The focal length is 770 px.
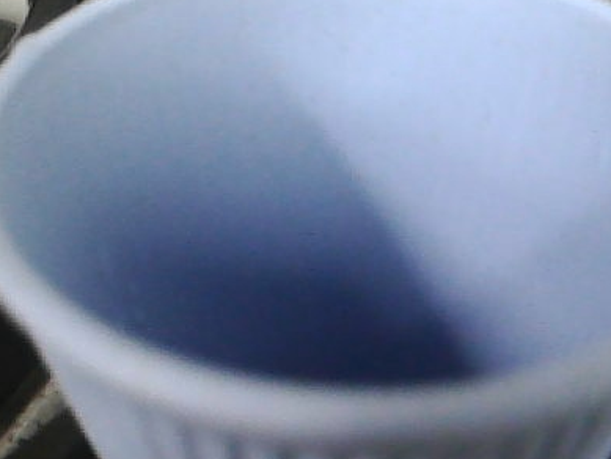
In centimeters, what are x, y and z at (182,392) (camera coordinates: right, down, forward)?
(-1.0, 1.4, 6.6)

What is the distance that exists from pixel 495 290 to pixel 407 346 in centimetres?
2.2

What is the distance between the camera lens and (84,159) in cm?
9.9

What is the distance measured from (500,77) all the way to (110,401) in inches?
3.21

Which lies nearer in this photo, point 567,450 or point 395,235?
point 567,450

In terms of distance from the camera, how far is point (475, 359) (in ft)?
0.423

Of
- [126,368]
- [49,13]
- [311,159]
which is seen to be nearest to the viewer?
[126,368]

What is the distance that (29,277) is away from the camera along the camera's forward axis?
0.224ft

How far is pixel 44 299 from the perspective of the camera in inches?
2.62

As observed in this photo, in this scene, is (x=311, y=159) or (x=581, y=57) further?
(x=311, y=159)

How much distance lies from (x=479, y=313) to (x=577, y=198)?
3.1cm

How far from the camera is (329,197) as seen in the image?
0.463 ft

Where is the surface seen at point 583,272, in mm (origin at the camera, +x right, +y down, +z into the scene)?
(39, 6, 106)

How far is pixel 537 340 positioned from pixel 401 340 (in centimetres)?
3.5

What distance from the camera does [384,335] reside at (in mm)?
146

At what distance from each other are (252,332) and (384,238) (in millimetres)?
30

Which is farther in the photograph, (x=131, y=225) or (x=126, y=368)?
(x=131, y=225)

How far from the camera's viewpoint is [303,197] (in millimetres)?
140

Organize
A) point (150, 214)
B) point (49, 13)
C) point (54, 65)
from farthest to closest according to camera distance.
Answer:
point (49, 13) > point (150, 214) > point (54, 65)

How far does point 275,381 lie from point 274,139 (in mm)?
41

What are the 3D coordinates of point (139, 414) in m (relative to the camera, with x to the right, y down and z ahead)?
(-0.014, 0.016, 0.069)

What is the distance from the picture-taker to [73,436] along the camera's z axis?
9.8 centimetres

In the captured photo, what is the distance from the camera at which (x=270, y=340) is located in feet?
0.463
